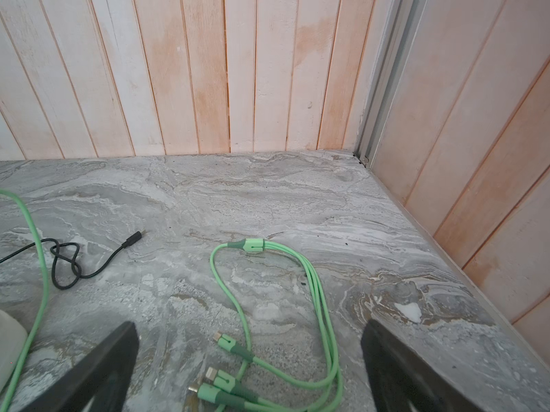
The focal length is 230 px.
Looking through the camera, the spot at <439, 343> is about 210 mm away.
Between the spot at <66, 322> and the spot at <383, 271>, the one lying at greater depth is the spot at <383, 271>.
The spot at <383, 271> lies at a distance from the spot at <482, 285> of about 150 mm.
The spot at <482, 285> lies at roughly 316 mm from the camera.
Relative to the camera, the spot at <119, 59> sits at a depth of 364 mm.
